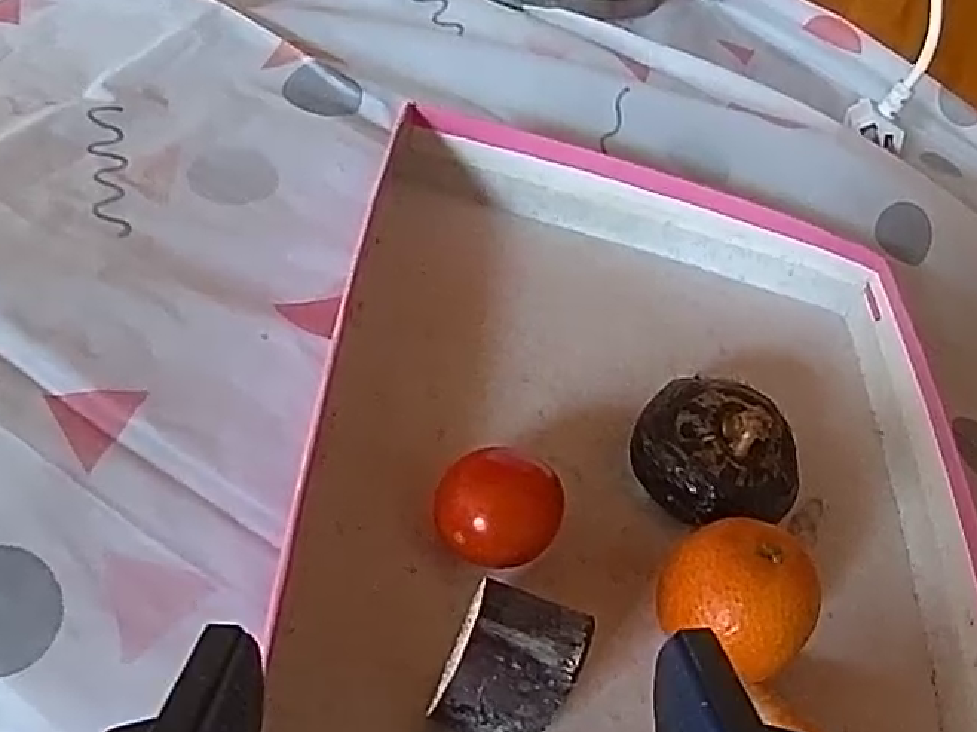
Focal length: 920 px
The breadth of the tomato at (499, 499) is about 3 cm.
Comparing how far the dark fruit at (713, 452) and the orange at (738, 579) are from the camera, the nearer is the orange.
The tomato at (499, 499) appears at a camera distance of 20 cm.
